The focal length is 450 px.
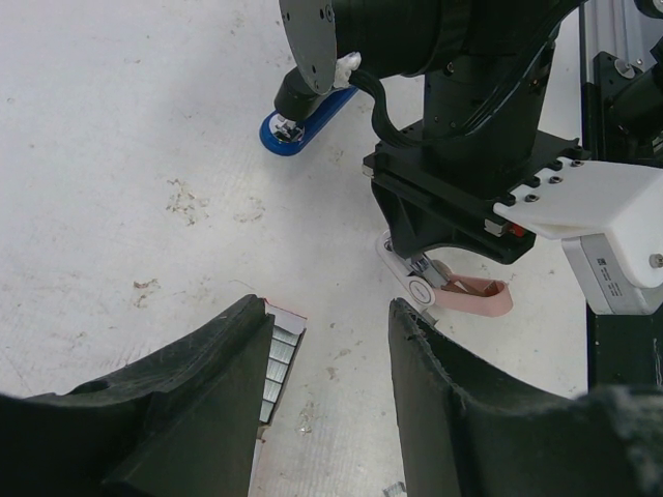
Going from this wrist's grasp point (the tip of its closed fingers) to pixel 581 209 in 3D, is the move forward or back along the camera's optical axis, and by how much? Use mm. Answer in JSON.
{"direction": "forward", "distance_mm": 29}

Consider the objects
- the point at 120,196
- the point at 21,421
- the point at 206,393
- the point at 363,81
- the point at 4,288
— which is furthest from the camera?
the point at 120,196

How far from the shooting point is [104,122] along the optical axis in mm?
328

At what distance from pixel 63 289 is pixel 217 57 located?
0.222 metres

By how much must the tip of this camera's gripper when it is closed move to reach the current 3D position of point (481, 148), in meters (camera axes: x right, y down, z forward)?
(0.073, -0.066, 0.062)

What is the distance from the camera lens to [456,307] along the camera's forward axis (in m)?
0.313

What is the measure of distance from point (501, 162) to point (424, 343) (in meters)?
0.145

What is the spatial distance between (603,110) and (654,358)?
10.85 inches

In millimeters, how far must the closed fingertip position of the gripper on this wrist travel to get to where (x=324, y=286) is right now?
180

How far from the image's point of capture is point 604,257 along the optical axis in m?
0.170

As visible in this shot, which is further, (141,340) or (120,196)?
(120,196)

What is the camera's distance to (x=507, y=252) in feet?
0.705

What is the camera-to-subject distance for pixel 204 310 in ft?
0.979

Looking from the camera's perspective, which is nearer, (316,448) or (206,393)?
(206,393)

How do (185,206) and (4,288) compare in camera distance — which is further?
(185,206)

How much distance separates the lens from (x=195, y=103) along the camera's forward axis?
14.03 inches

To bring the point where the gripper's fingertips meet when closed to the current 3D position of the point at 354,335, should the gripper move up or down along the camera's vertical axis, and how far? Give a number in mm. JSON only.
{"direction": "down", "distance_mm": 44}

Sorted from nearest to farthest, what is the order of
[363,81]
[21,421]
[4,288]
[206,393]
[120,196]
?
[21,421] < [206,393] < [363,81] < [4,288] < [120,196]

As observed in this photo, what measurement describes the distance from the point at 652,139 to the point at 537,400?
551 mm

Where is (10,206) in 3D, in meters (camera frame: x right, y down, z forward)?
(-0.205, -0.027, 0.289)

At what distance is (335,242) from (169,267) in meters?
0.121

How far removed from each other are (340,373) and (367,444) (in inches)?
1.95

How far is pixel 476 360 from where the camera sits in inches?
3.52

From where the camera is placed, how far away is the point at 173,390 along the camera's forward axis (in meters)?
0.071

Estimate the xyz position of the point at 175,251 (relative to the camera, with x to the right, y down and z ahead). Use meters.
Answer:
(-0.106, 0.002, 0.308)

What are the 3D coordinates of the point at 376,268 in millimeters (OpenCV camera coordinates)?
(35, 16, 346)

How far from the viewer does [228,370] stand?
0.098 metres
